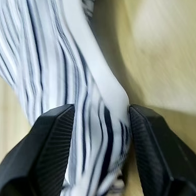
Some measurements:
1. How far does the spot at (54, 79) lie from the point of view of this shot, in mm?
approximately 143 millimeters
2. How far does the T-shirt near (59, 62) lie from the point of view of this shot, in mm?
approximately 138 millimeters
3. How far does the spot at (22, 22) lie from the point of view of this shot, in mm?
approximately 159 millimeters
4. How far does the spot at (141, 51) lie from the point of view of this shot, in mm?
approximately 106 millimeters
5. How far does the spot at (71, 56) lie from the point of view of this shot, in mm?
approximately 130 millimeters
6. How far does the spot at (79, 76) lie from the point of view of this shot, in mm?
approximately 125 millimeters
